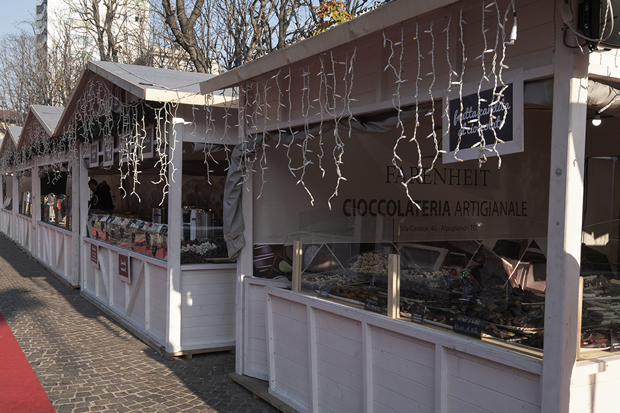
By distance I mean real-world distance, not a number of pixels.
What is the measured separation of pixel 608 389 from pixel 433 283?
146cm

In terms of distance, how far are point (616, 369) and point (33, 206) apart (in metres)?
15.4

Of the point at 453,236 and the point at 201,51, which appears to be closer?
the point at 453,236

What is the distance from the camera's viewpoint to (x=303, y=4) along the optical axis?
16062mm

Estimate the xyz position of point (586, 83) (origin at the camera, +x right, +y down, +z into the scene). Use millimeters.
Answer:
(1330, -592, 2573)

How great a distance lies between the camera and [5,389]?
16.7 ft

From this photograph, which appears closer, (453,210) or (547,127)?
(547,127)

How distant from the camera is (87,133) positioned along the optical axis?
9.21 meters

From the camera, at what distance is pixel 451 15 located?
10.5ft

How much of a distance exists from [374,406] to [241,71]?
123 inches

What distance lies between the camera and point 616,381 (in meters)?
2.73

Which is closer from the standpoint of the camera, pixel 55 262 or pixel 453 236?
pixel 453 236

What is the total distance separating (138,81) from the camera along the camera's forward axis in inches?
256

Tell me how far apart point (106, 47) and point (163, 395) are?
83.7ft

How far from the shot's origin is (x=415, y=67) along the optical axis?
3.57m

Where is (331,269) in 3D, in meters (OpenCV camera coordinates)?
(0.19, 0.58, 4.79)

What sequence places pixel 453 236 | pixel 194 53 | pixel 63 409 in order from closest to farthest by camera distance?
1. pixel 63 409
2. pixel 453 236
3. pixel 194 53

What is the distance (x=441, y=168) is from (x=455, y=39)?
4.64 m

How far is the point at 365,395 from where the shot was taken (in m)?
3.75

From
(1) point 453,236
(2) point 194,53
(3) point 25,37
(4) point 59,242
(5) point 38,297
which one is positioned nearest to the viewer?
(1) point 453,236

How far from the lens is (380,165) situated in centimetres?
714

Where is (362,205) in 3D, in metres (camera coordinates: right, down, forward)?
(0.68, -0.01, 6.94)

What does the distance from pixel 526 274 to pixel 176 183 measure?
4.03 m
